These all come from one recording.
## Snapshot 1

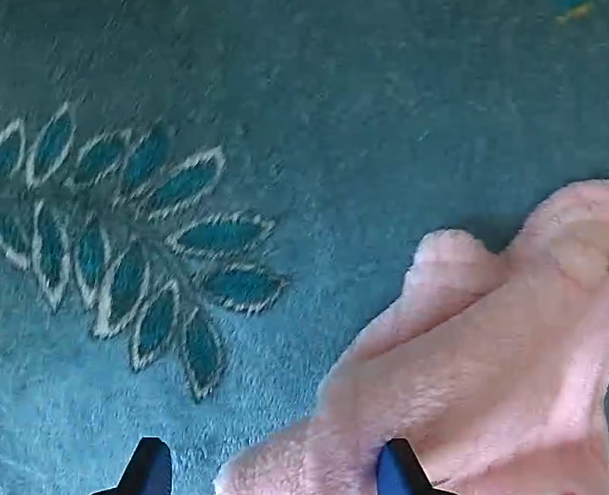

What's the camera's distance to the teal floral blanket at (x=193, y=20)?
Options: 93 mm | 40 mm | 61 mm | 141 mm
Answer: 141 mm
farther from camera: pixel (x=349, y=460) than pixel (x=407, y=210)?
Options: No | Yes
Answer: No
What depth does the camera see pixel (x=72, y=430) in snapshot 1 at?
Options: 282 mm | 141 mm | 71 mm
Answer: 141 mm
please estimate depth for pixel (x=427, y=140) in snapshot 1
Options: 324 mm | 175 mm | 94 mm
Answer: 175 mm
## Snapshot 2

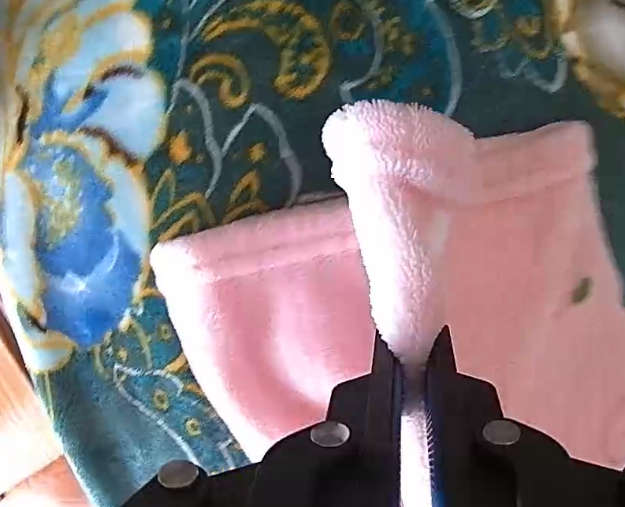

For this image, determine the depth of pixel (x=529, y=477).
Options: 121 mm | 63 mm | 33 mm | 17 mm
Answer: 63 mm
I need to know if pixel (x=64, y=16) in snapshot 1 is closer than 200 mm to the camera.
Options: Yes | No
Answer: Yes
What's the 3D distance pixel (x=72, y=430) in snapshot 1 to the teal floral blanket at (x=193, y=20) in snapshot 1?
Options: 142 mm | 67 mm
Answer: 142 mm
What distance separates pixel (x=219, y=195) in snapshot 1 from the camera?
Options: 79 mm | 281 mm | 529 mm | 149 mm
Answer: 149 mm
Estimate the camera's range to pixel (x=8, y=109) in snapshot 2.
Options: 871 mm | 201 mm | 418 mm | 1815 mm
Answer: 201 mm
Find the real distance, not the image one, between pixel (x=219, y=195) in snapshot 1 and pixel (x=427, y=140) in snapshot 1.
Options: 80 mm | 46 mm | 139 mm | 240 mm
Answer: 80 mm
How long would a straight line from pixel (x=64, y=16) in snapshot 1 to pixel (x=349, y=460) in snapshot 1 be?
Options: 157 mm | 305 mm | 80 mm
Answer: 157 mm
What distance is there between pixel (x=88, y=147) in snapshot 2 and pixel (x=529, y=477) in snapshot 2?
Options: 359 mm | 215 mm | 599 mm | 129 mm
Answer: 215 mm
